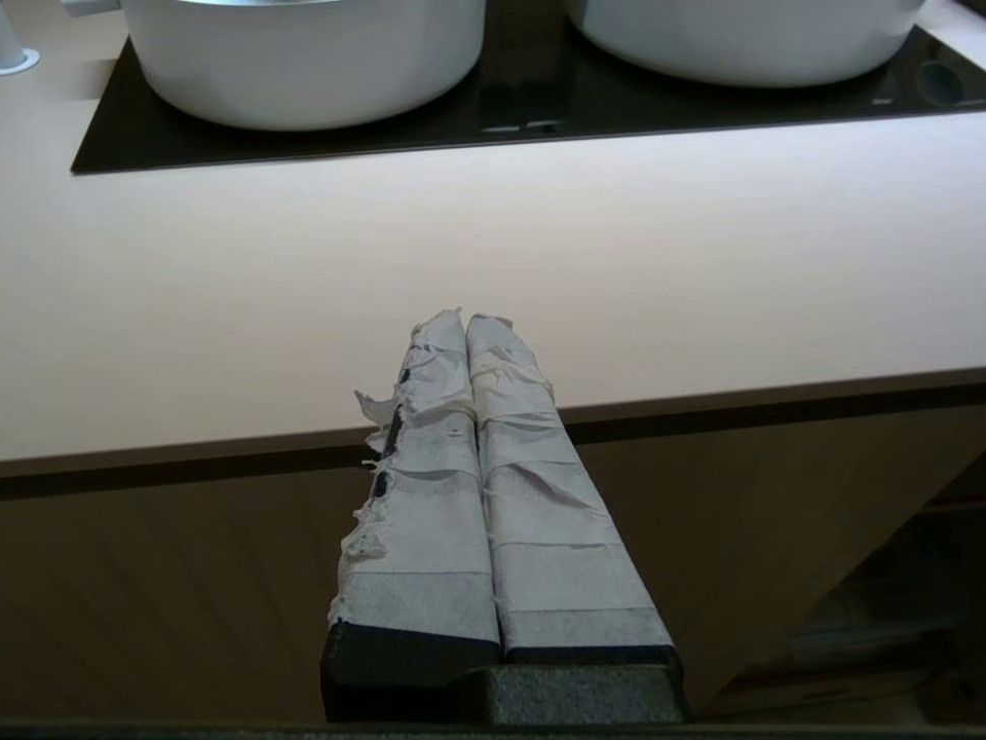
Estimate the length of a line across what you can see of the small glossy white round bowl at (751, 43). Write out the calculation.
True size ≈ 26.6 cm
Edges: (596, 43), (903, 43)
Size in the image = 903 - 596 = 307 px
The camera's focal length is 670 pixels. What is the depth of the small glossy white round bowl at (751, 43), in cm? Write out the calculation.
Depth = focal length * true size / size in the image = 670 * 26.6 / 307 = 58.1 cm
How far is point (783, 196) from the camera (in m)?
0.49
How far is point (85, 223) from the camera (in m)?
0.49
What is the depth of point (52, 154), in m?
0.55
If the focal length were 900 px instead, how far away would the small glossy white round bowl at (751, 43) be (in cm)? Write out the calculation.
Depth = focal length * true size / size in the image = 900 * 26.6 / 307 = 78.0 cm
